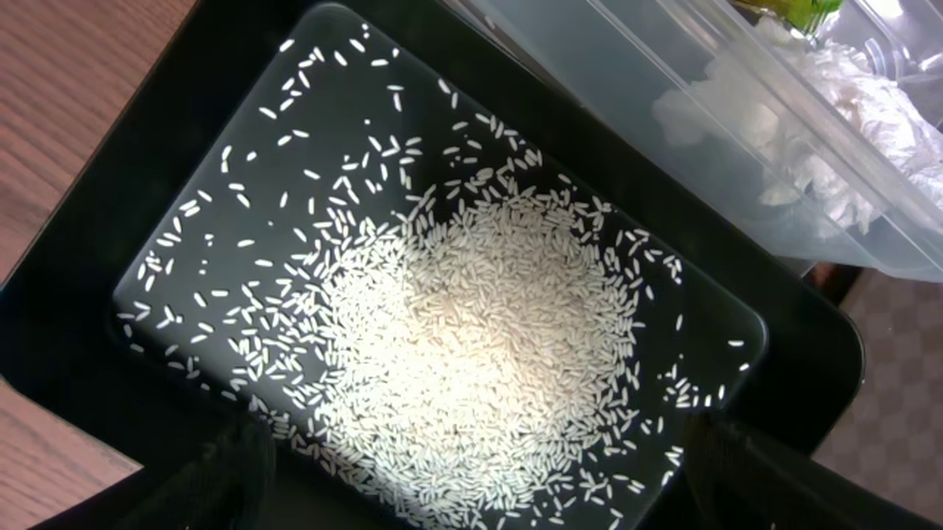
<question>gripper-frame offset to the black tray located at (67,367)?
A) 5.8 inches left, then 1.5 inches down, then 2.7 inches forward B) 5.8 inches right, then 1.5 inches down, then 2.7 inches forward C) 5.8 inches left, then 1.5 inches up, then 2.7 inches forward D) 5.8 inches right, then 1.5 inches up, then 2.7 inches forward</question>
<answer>A) 5.8 inches left, then 1.5 inches down, then 2.7 inches forward</answer>
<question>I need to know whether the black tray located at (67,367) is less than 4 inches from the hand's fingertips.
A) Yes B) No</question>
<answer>B) No</answer>
